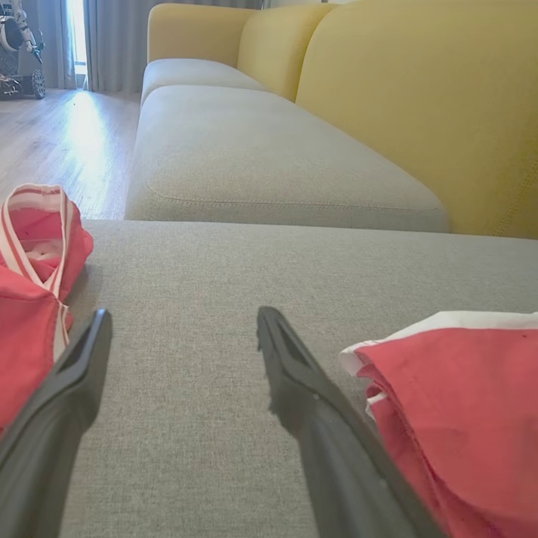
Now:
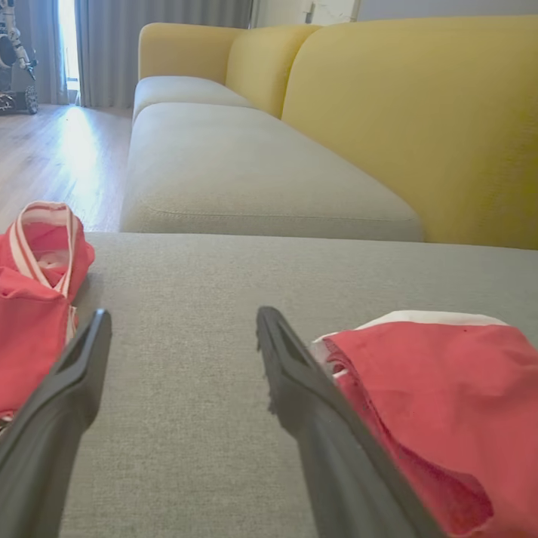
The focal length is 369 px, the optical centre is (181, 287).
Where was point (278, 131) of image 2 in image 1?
[292, 114]
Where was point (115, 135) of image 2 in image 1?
[122, 120]
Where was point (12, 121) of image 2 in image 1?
[19, 106]
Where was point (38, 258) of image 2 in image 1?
[29, 248]
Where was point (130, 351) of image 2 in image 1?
[131, 355]
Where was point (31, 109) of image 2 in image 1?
[38, 93]
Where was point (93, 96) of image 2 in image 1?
[101, 80]
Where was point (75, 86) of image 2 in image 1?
[82, 70]
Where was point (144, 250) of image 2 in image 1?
[149, 240]
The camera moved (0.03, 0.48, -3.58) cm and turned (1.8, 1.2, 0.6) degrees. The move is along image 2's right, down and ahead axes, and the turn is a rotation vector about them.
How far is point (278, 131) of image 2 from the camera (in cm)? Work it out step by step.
In image 1: (292, 114)
Lens distortion: small
With the camera's turn undone = (292, 114) rotated by (-1.8, -1.2, -0.6) degrees = (280, 128)
Shift in y = 128 - 131 = -3 px, too small to triangulate
Depth: about 111.6 cm
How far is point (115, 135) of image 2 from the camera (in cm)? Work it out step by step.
In image 1: (122, 120)
Lens distortion: small
With the camera's turn undone = (122, 120) rotated by (-1.8, -1.2, -0.6) degrees = (113, 134)
Shift in x = 113 - 115 = -2 px, too small to triangulate
Depth: about 250.7 cm
